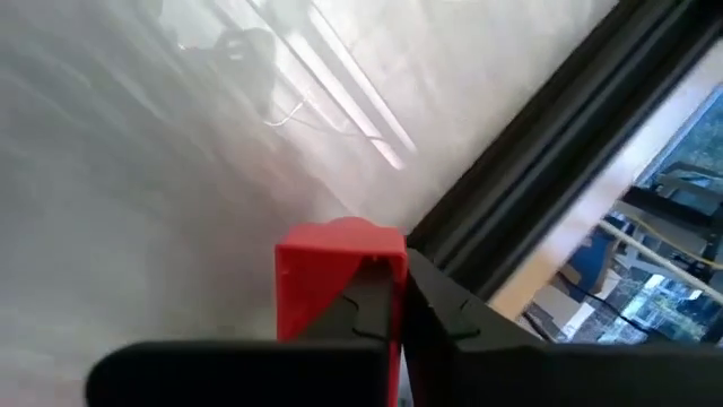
Estimate the distance that separates the glossy red studded brick at 322,277 and the black frame rail at 531,158. (in millimetres) Format: JSON
Answer: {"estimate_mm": 127}
Where along the depth axis is the black frame rail at 531,158, counting from the camera, in millimetres? Format: JSON
Answer: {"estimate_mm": 172}
From this vantage point, how far off is the glossy red studded brick at 322,277, in millimetres? Format: JSON
Answer: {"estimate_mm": 91}
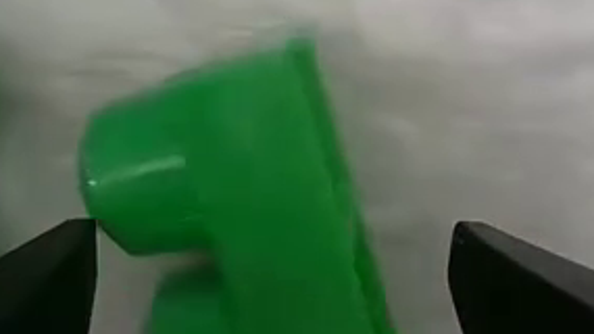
Estimate the distance that separates point 78,241 and the tilted green block at 246,264. (in millimetres) Format: JSON
Answer: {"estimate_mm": 25}
Where along the depth axis is the tilted green block at 246,264, counting from the camera, in millimetres? Format: JSON
Answer: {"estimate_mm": 101}
From this vantage point, how far off is point 280,107, in millimetres? Format: JSON
Answer: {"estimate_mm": 95}
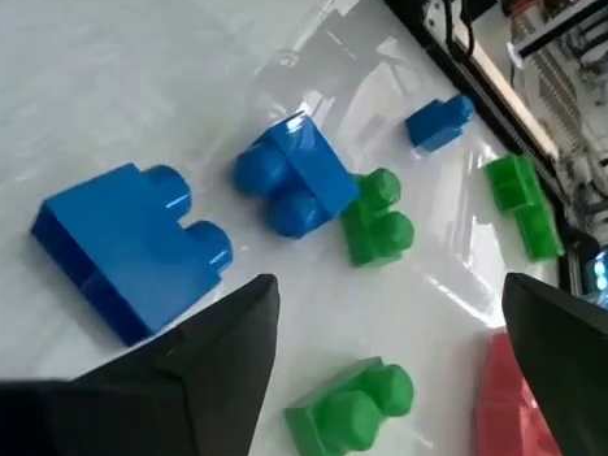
Estimate the distance that separates point 290,433 and the green block at 351,402. (in millimetres) Format: JSON
Answer: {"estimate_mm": 40}
Where along the depth axis is the large blue block at 134,259, counting from the camera, in millimetres? Format: JSON
Answer: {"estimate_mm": 174}
From this vantage point, how far off is the green block at 351,402, in millimetres? Format: JSON
Answer: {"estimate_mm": 207}
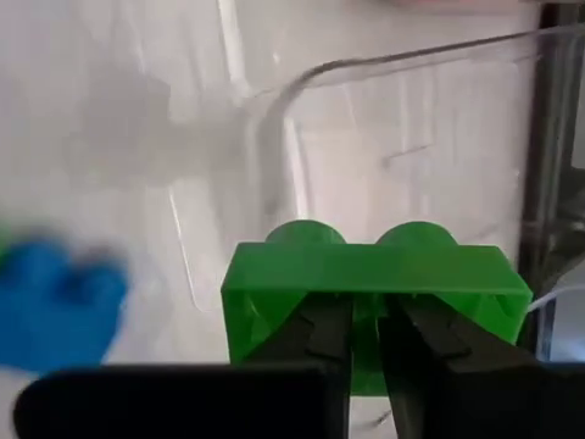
Estimate the distance that separates point 227,157 and the green block at 374,303. (in millimetres) Format: JSON
Answer: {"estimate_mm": 172}
Where along the depth axis is the green block at 374,303, counting from the camera, in millimetres? Format: JSON
Answer: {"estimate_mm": 89}
From this vantage point, how far off is point 256,239, in millimetres? Format: JSON
Answer: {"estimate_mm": 261}
